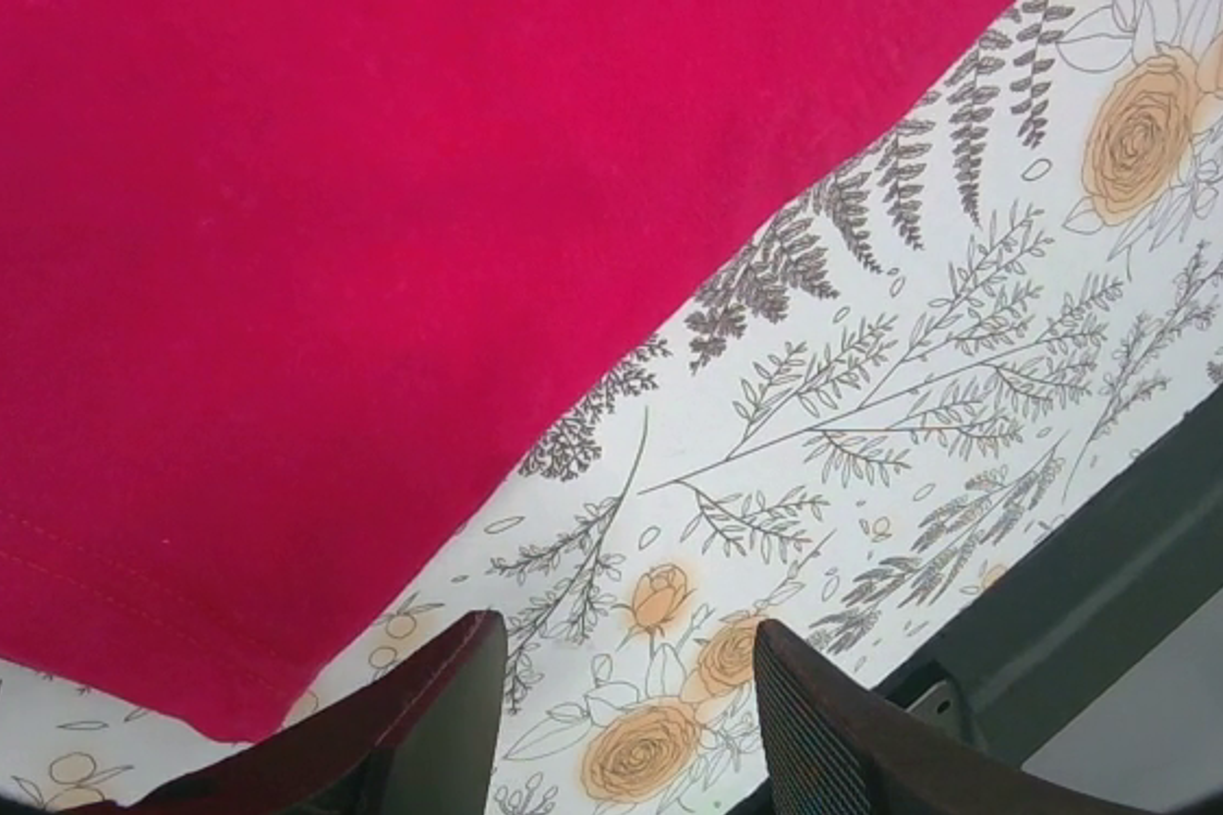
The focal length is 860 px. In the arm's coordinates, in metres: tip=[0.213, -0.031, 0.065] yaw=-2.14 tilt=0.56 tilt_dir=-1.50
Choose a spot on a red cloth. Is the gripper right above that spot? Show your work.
Red cloth: at (295, 260)
Where the gripper would land: (516, 496)
Gap right in the image ~ -0.037 m
Gap up in the image ~ 0.057 m
Image right, in the arm's axes = (cos(yaw), sin(yaw)) = (cos(-2.14), sin(-2.14)) = (-0.539, -0.842)
Image up, in the arm's axes = (-sin(yaw), cos(yaw)) = (0.842, -0.539)
Move = gap right * image right + gap up * image up = -0.037 * (-0.539, -0.842) + 0.057 * (0.842, -0.539) = (0.068, 0.000) m
New position = tip + move = (0.213, -0.031) + (0.068, 0.000) = (0.281, -0.031) m
Distance to move = sqrt(0.068**2 + 0.000**2) = 0.068 m
Lined up (within 0.02 m)? 0.068 >= 0.02, so no
